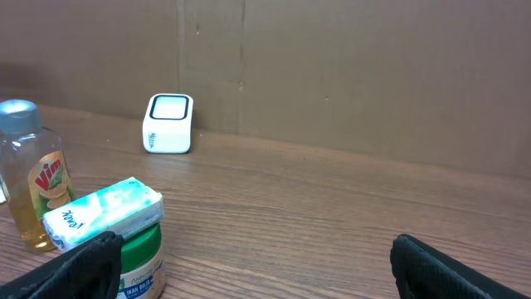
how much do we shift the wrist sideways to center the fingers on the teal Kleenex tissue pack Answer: 114 millimeters to the left
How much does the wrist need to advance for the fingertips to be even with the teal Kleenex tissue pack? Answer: 104 millimeters
